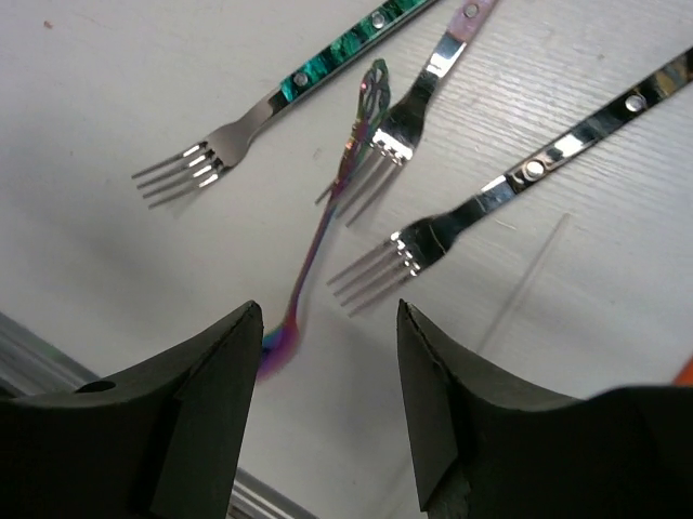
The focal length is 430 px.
how far apart point (209, 110) and point (186, 62)
A) 31 mm
B) 58 mm
A
how far apart point (157, 270) and point (584, 318)
A) 246 mm
B) 136 mm
A
how far apart point (664, 146) and point (194, 49)
A) 446 mm
B) 243 mm
B
